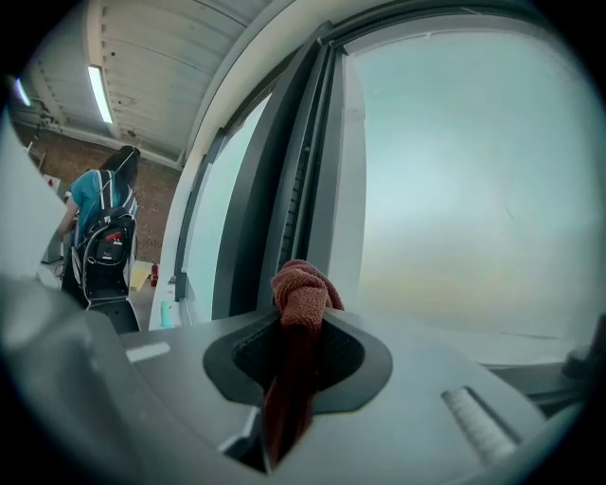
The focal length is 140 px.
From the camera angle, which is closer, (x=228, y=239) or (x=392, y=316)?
(x=392, y=316)

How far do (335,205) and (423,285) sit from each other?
0.506ft

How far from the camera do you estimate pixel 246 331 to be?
60mm

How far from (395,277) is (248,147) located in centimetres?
29.4

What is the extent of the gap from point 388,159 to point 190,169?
3.02m

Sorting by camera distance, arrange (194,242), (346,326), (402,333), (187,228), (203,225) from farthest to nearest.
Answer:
(187,228) → (194,242) → (203,225) → (402,333) → (346,326)

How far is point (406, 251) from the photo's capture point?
0.14 metres

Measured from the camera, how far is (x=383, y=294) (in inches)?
5.80

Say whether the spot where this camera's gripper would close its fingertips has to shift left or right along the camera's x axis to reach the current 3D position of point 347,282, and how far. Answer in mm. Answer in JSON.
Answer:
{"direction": "right", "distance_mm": 65}

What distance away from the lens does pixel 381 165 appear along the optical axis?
0.575ft

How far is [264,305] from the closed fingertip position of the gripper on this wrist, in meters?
0.06

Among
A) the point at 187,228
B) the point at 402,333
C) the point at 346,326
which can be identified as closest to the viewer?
the point at 346,326

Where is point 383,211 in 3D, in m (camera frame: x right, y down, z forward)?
(0.101, -0.033, 0.165)

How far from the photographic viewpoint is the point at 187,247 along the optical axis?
1330 mm

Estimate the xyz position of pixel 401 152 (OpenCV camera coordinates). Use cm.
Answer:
(13.4, -11.7, 15.8)

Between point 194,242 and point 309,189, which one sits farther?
point 194,242

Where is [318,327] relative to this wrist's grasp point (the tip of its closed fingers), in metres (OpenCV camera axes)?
(0.016, -0.001, -0.031)

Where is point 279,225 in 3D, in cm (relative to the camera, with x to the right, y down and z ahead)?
(-2.6, -1.4, 15.6)

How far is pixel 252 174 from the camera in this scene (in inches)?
6.73

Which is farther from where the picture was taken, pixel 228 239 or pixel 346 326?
pixel 228 239

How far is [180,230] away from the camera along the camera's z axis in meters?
1.97

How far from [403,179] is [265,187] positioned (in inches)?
6.95

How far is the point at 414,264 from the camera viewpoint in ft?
0.43

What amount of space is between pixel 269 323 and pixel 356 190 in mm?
194

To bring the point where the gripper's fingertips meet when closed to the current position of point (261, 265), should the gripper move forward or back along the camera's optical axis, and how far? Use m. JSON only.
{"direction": "forward", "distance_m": 0.064}

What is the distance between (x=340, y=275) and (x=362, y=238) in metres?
0.06

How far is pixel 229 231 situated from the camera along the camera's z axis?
0.18 metres
